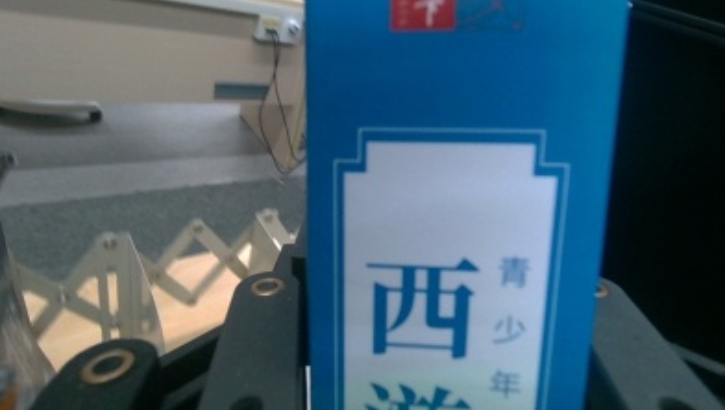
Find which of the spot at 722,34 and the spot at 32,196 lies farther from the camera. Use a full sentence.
Of the spot at 722,34 and the spot at 32,196, the one farther from the camera is the spot at 32,196.
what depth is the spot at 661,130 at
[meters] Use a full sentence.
In this image, the depth of the spot at 661,130 is roughly 0.978 m.
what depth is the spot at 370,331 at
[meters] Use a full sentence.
The camera sees the spot at 370,331 at a depth of 0.061 m.
